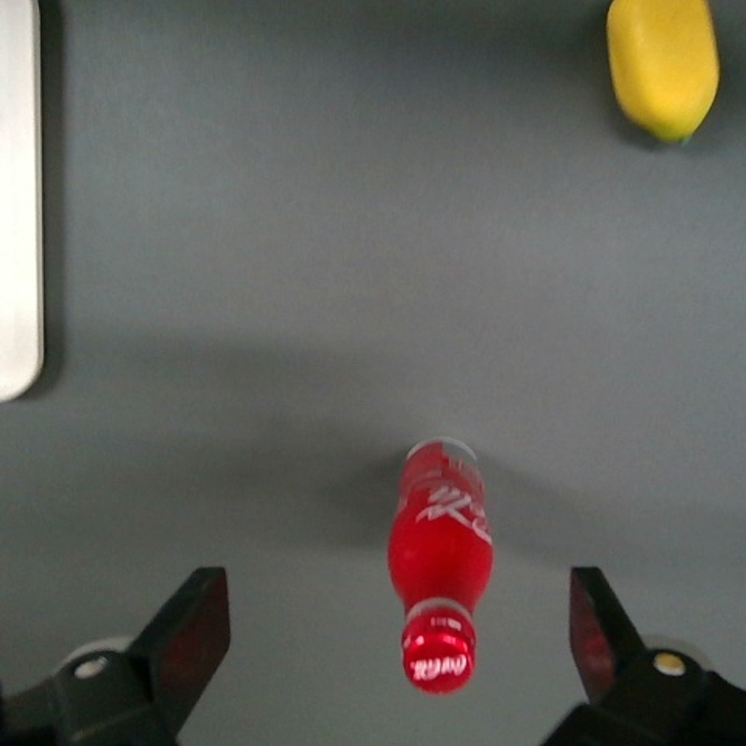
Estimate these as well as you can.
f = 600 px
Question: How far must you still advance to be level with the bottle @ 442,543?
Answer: approximately 11.1 cm

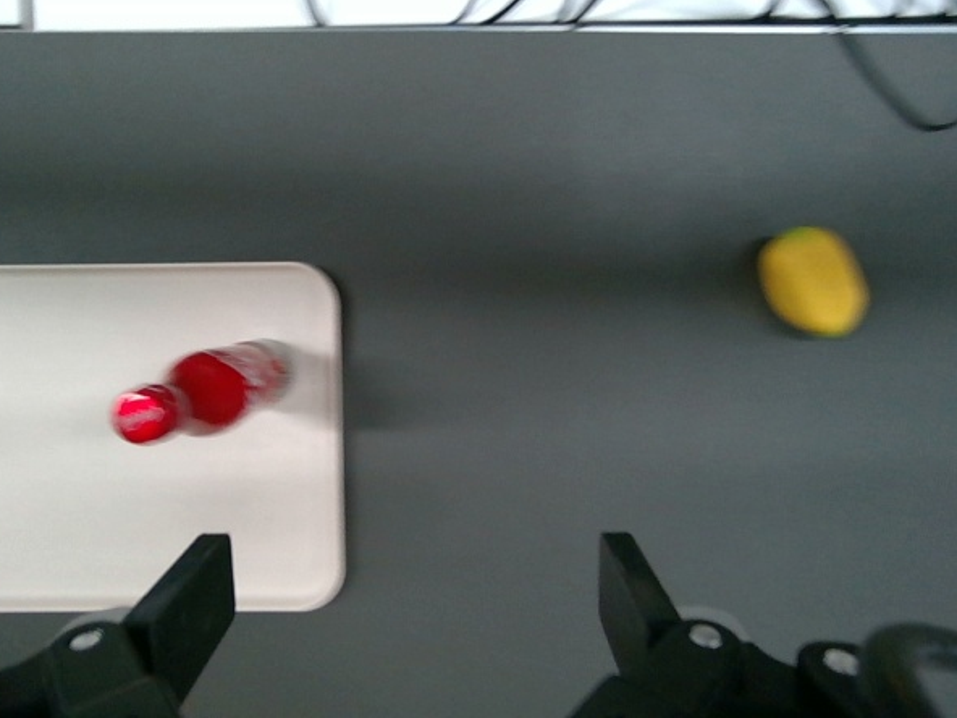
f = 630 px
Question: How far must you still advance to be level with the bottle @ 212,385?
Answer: approximately 18.5 cm

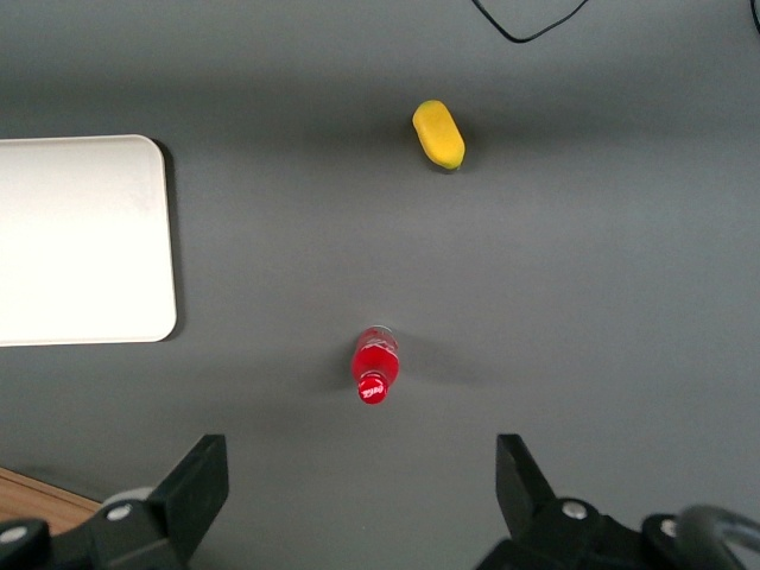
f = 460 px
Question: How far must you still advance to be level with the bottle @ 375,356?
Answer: approximately 31.8 cm

